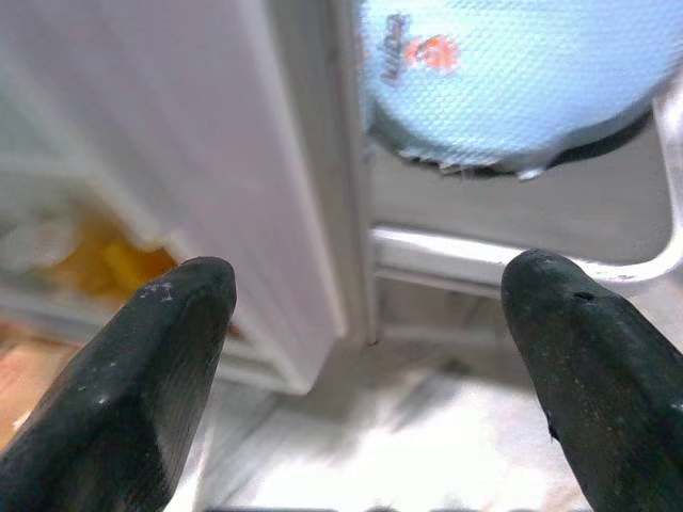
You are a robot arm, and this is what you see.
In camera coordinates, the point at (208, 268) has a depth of 9.0 cm.
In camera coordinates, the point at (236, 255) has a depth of 21.3 cm.
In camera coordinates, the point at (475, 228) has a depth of 38.0 cm.
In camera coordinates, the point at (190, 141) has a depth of 15.6 cm.
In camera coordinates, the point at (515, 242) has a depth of 37.0 cm.
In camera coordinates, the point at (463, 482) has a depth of 63.1 cm.
